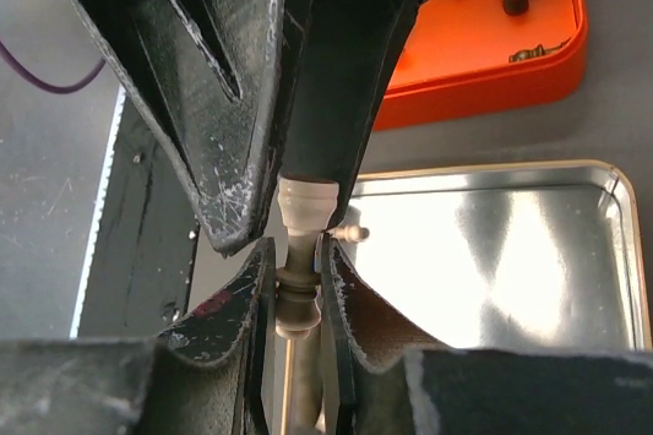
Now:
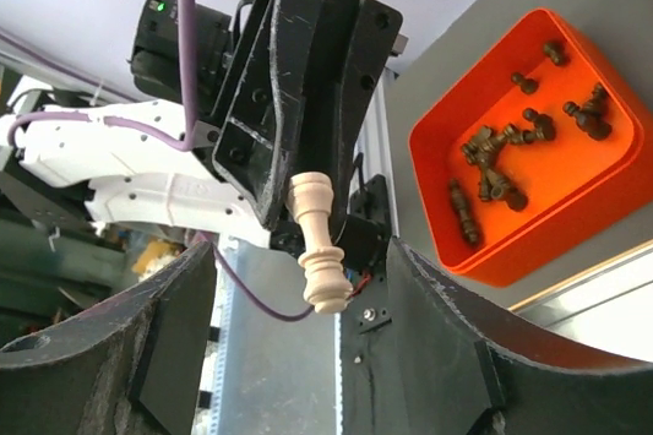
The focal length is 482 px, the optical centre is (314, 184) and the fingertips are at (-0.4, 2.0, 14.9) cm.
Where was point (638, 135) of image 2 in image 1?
[573, 46]
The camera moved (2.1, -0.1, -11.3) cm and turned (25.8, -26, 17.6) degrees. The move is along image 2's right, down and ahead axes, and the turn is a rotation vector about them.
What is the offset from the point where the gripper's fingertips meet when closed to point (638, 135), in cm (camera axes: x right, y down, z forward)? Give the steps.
In image 1: (573, 46)
Lens distortion: small
Corrected for the turn = (573, 46) rotated by (-25.8, 26, -17.6) degrees = (884, 118)
Shift in x = 884 - 638 = 246 px
Pixels from centre = 884 - 314 = 570 px
Depth = (focal length × move right - pixels from centre × move ahead) / shift = (482 × 2.1 - 570 × (-11.3)) / 246 = (1012.2 - (-6441)) / 246 = 7453.2 / 246 = 30.3 cm
Right of the camera ≈ 20.7 cm
Down from the camera ≈ -3.1 cm
From the fingertips = (right, down, depth) - fingertips = (20.7, -3.1, 30.3) - (-0.4, 2.0, 14.9) = (21.1, -5.1, 15.4) cm
Between the fingers? no
